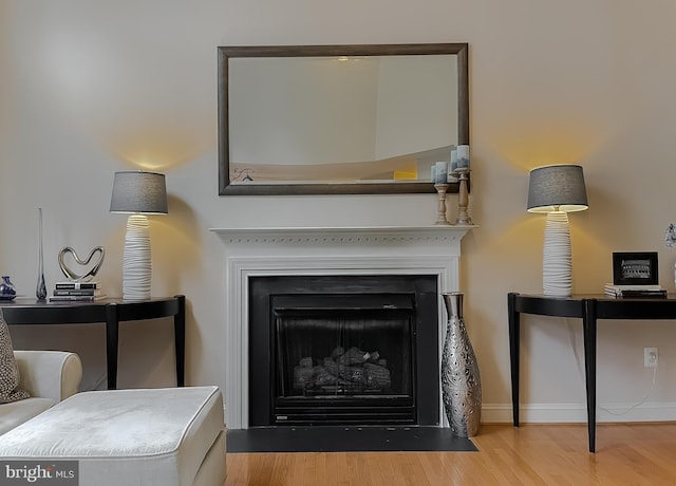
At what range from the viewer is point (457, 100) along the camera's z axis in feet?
10.0

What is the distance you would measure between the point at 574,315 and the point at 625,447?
2.37 ft

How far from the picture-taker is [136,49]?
3.09 metres

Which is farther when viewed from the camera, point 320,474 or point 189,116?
point 189,116

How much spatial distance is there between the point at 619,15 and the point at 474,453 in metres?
2.60

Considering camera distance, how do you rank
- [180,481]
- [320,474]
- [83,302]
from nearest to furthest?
[180,481], [320,474], [83,302]

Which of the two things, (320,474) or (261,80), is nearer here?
(320,474)

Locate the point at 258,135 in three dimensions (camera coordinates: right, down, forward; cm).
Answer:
(-47, -63, 306)

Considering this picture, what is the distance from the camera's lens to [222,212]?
3.07 meters

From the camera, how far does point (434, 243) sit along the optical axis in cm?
296

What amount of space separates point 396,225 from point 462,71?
0.97m

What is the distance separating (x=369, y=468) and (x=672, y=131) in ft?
8.41

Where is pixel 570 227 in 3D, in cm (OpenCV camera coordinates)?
(136, -9, 306)

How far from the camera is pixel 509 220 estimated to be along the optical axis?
10.0ft

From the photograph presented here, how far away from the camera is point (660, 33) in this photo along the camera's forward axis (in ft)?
10.0

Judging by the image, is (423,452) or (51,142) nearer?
(423,452)

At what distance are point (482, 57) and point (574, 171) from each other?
869mm

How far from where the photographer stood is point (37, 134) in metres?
3.08

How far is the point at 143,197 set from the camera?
2793 mm

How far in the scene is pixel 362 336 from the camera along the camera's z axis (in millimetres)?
3043

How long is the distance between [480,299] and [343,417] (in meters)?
1.04

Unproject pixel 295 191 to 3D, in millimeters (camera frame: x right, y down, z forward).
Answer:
(-249, -298, 3047)

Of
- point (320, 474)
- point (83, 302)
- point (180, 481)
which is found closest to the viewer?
point (180, 481)
